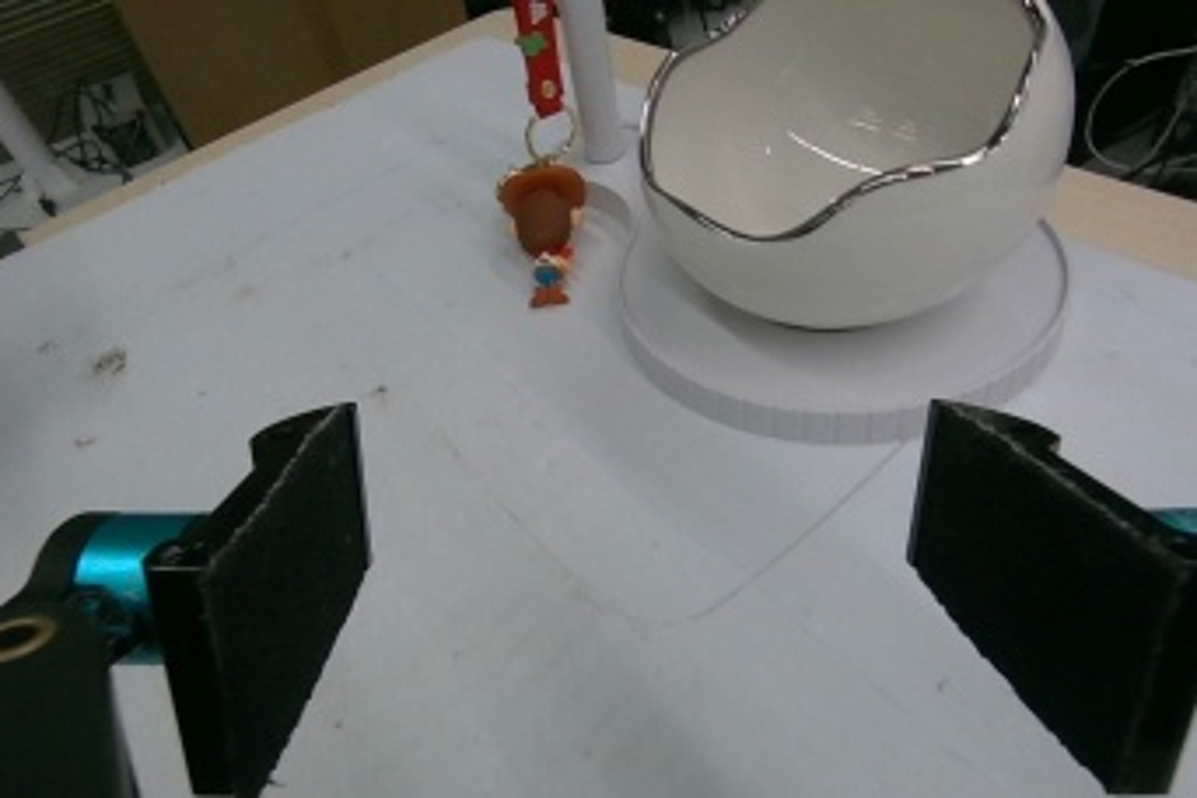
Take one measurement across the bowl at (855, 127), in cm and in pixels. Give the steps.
Actual span ~ 12.6 cm
Edges: (642, 164), (1062, 164)
Span in pixels = 1062 - 642 = 420 px
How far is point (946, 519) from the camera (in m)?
0.096
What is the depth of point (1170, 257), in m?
0.302
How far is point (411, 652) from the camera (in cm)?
23.0
